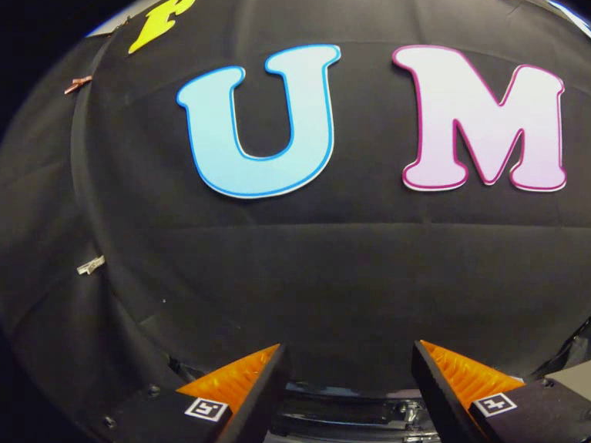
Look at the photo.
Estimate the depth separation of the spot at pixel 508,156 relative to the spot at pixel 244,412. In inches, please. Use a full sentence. Along the optical axis, the spot at pixel 508,156 is offset behind the spot at pixel 244,412 by 9.4 in.
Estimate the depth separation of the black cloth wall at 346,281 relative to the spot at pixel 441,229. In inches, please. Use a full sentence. Along the optical axis, the black cloth wall at 346,281 is offset behind the spot at pixel 441,229 by 3.5 in.
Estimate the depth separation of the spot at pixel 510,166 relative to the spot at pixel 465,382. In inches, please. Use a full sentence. Along the optical axis, the spot at pixel 510,166 is offset behind the spot at pixel 465,382 by 9.7 in.
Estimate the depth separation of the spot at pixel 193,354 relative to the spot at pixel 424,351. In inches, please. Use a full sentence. Along the optical axis, the spot at pixel 193,354 is offset behind the spot at pixel 424,351 by 27.7 in.
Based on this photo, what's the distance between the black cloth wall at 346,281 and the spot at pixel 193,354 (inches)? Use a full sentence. Measured in 3D, the distance from the black cloth wall at 346,281 to the spot at pixel 193,354 is 30.1 in.
